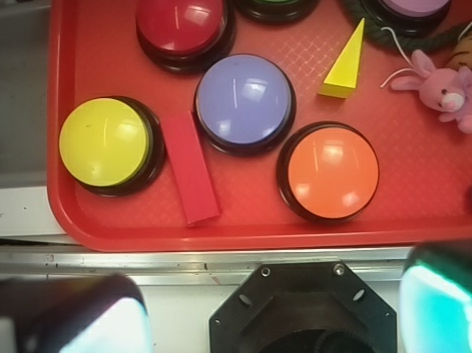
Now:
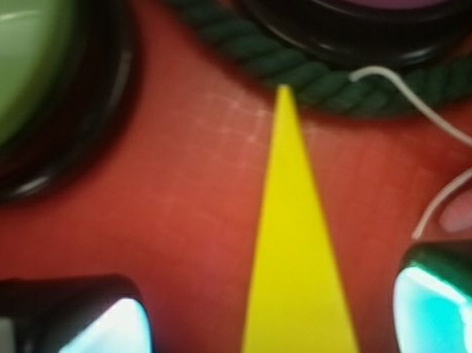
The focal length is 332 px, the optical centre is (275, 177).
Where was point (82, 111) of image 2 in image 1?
[303, 4]
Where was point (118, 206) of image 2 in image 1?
[295, 38]
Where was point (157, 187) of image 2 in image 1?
[309, 38]
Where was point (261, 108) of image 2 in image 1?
[350, 29]
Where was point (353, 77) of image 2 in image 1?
[382, 28]
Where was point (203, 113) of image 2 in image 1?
[332, 23]
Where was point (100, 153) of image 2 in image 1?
[295, 21]
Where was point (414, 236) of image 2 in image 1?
[380, 86]
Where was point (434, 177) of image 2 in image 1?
[395, 73]
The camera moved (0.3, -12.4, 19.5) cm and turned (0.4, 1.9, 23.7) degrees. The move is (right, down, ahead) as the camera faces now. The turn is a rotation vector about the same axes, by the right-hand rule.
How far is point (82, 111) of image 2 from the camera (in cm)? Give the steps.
Same point in image 1: (303, 4)
Lens distortion: too large to triangulate
Depth: about 8.2 cm
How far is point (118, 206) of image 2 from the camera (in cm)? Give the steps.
Same point in image 1: (295, 38)
Lens distortion: small
Without the rotation = (295, 38) rotated by (-0.4, -1.9, -23.7) degrees = (227, 46)
Shift in y = 46 - 206 = -160 px
Pixels from centre = 46 - 177 = -131 px
Depth = (focal length * move down - pixels from centre * move ahead) / shift = (332 * (-12.4) - (-131) * 19.5) / (-160) = (-4116.8 - (-2554.5)) / (-160) = -1562.3 / (-160) = 9.8 cm
